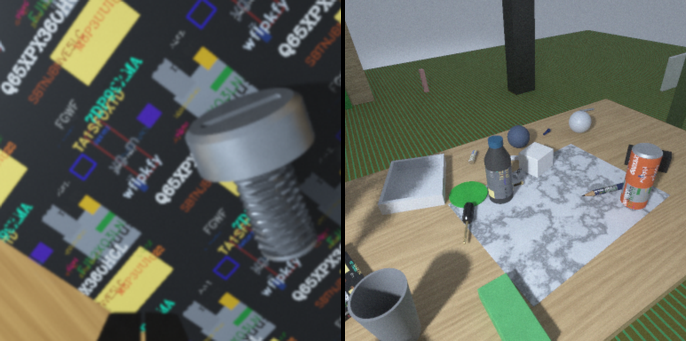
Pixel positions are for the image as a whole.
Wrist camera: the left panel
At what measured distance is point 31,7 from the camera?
0.17 metres

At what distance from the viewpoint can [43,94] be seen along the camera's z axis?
18.4 centimetres

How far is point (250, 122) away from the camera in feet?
0.51

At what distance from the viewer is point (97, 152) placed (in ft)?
0.63

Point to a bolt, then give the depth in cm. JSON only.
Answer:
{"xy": [256, 154], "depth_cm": 15.6}

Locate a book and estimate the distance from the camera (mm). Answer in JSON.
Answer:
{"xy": [110, 90], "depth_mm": 185}
